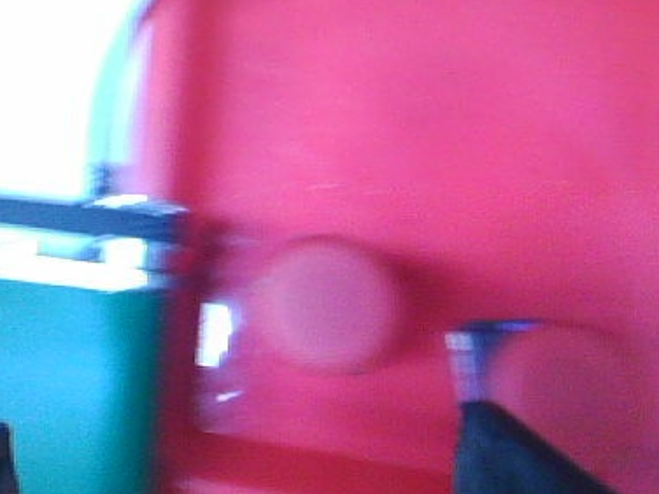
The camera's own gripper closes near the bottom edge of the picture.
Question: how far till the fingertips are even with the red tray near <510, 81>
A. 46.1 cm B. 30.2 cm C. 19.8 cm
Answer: C. 19.8 cm

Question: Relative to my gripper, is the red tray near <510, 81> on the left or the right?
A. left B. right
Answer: B. right

